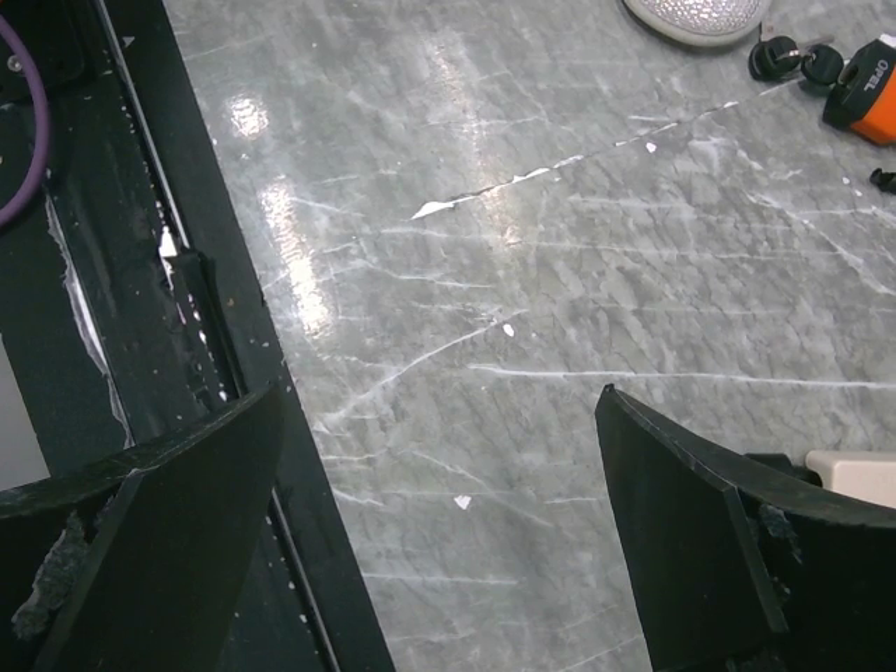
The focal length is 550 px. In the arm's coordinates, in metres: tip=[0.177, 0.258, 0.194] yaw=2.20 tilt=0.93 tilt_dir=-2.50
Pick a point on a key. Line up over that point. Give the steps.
Key: at (822, 63)
Where the gripper would land: (459, 381)
Gap right in the image ≈ 0.215 m
Gap up in the image ≈ 0.186 m
Image right, in the arm's axes = (cos(yaw), sin(yaw)) = (cos(2.20), sin(2.20)) = (-0.589, 0.808)
Image up, in the arm's axes = (-sin(yaw), cos(yaw)) = (-0.808, -0.589)
Move = gap right · image right + gap up · image up = 0.215 · (-0.589, 0.808) + 0.186 · (-0.808, -0.589) = (-0.277, 0.064) m
Target = tip + move = (0.177, 0.258) + (-0.277, 0.064) = (-0.100, 0.322) m
Length of the move = √((-0.277)² + 0.064²) = 0.284 m
Lined up to begin with (within 0.02 m)? 0.284 ≥ 0.02, so no
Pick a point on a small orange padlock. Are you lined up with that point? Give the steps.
Small orange padlock: at (860, 105)
Where the gripper would land: (459, 381)
Gap right in the image ≈ 0.234 m
Gap up in the image ≈ 0.160 m
Image right, in the arm's axes = (cos(yaw), sin(yaw)) = (cos(2.20), sin(2.20)) = (-0.589, 0.808)
Image up, in the arm's axes = (-sin(yaw), cos(yaw)) = (-0.808, -0.589)
Move = gap right · image right + gap up · image up = 0.234 · (-0.589, 0.808) + 0.160 · (-0.808, -0.589) = (-0.267, 0.095) m
Target = tip + move = (0.177, 0.258) + (-0.267, 0.095) = (-0.090, 0.353) m
Length of the move = √((-0.267)² + 0.095²) = 0.283 m
Lined up (within 0.02 m)? 0.283 ≥ 0.02, so no
